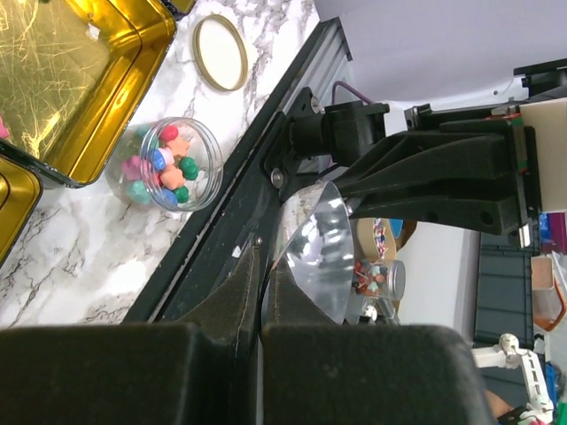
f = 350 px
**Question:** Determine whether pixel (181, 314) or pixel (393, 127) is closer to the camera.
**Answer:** pixel (181, 314)

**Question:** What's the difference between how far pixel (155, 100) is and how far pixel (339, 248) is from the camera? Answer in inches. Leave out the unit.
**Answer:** 5.9

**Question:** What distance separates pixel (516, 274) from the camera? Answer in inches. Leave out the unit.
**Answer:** 93.2

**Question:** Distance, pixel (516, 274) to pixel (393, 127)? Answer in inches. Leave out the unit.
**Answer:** 96.2

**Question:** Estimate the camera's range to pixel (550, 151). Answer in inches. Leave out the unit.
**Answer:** 6.7

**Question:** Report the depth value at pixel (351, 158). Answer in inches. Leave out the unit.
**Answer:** 18.7

